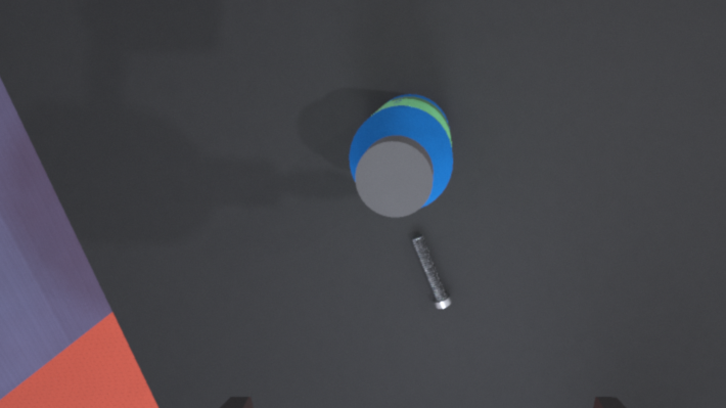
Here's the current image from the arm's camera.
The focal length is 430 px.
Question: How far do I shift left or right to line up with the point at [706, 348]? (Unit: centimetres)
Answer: right: 20.4 centimetres

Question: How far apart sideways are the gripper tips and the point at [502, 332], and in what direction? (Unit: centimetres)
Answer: right: 5.8 centimetres

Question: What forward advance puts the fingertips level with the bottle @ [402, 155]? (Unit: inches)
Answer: 3.2 inches

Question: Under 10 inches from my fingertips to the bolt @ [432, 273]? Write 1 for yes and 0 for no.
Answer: 1

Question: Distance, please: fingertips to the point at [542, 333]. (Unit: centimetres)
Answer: 22.5 centimetres

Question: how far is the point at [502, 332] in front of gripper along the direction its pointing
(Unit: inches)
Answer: 7.1 inches

